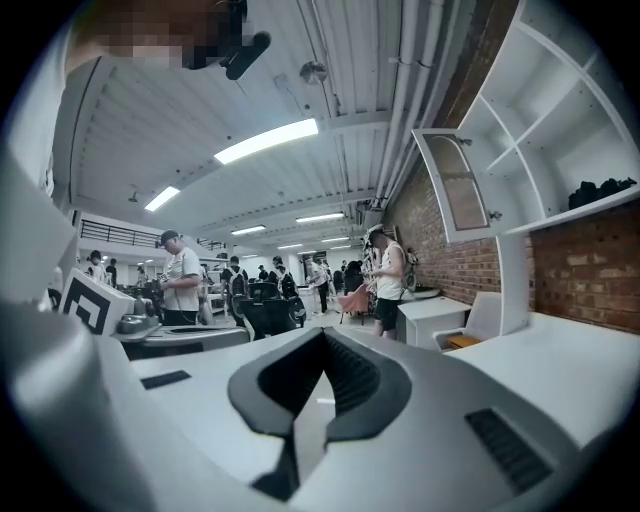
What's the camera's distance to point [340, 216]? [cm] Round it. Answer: 364 cm.
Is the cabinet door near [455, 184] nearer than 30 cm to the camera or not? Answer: no
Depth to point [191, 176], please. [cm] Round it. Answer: Around 182 cm.
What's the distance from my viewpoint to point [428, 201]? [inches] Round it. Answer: Approximately 64 in.
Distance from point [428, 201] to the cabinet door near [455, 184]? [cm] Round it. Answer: About 131 cm, straight-line.
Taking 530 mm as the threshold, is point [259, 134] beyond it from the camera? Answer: yes
